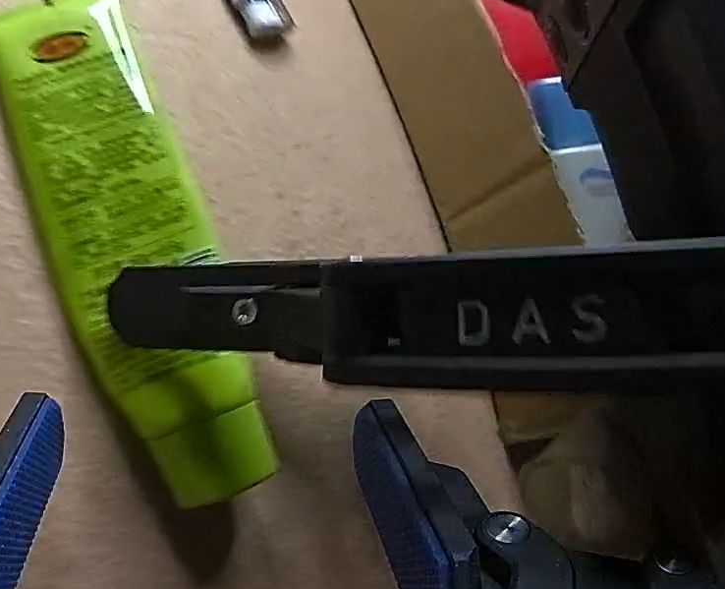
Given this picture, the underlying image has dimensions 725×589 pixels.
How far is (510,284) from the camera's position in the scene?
73 millimetres

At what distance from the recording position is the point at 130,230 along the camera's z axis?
145mm

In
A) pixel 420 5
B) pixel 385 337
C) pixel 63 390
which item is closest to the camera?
pixel 385 337

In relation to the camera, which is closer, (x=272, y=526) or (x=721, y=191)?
(x=721, y=191)

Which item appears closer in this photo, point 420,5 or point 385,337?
point 385,337

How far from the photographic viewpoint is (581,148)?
238mm

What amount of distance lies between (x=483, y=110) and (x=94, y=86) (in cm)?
15.4

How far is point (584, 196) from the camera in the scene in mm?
238

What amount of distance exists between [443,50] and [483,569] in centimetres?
21.8

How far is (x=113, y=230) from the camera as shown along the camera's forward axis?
0.144 meters

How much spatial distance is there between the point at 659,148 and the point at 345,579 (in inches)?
5.97

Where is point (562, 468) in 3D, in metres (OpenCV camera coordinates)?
(0.084, 0.070, 0.232)

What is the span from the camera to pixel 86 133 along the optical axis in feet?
0.476

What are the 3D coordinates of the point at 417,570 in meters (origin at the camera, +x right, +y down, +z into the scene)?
(0.010, 0.042, 0.086)

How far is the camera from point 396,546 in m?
0.097

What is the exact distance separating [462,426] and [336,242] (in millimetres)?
91

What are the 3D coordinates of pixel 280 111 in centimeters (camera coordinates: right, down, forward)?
(-3.0, -6.9, 22.0)

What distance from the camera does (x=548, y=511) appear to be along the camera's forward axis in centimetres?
23.7

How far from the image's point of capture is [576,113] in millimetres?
238

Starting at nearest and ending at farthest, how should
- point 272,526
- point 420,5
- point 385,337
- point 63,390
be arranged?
point 385,337 < point 63,390 < point 272,526 < point 420,5

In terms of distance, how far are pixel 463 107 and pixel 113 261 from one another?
16.3 centimetres

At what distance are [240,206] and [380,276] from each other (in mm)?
126

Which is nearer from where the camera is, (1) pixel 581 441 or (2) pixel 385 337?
(2) pixel 385 337
